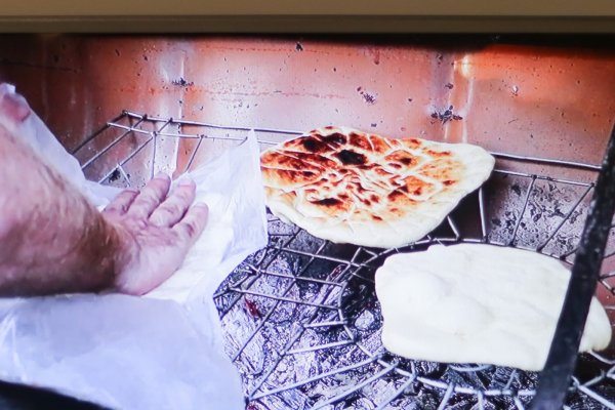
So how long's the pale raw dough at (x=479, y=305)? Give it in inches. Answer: About 10.2 inches
